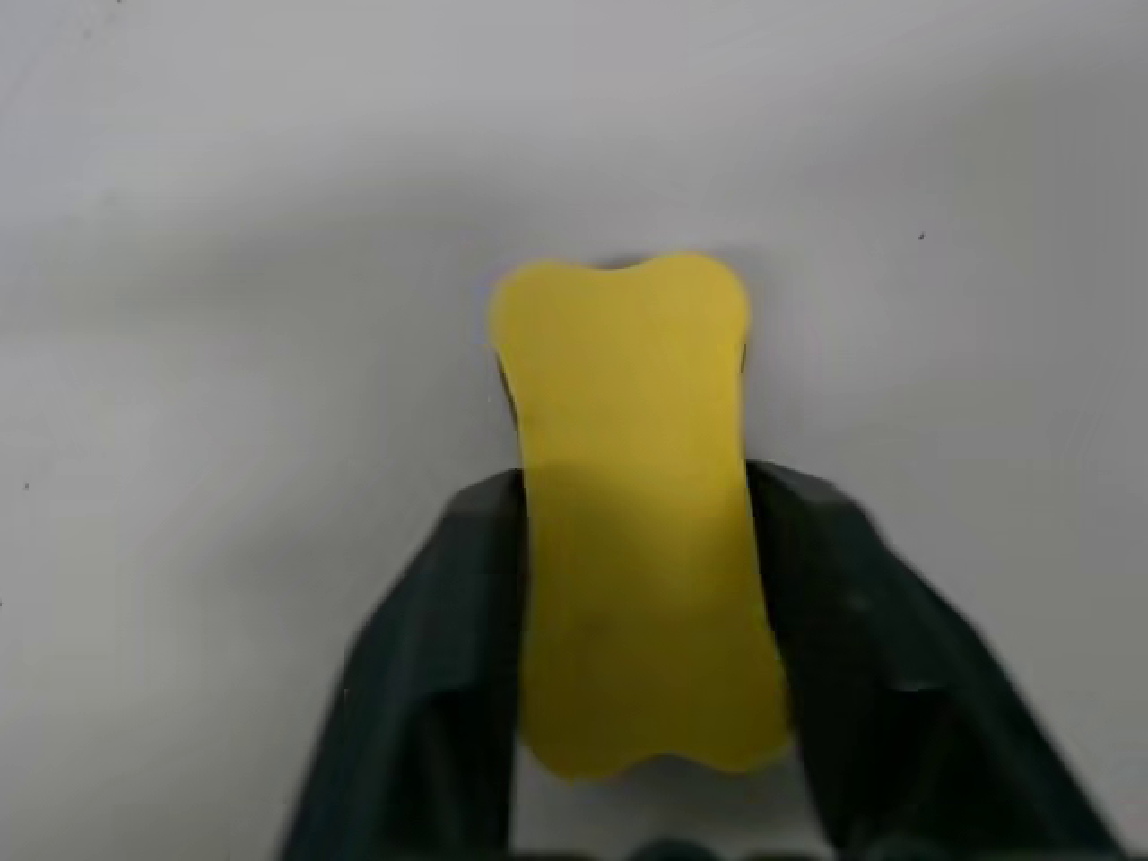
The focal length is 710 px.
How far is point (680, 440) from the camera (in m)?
0.092
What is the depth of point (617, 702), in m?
0.087
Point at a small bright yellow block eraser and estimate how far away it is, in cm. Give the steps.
Pixel: (648, 646)
Edge pixels: (620, 269), (656, 753)
Size in the image = √((656 − 620)² + (753 − 269)²) = 485 px
Actual size ≈ 6.2 cm
Depth = focal length × actual size ÷ size in the image = 710 × 6.2 ÷ 485 = 9.1 cm
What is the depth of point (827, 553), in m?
0.073
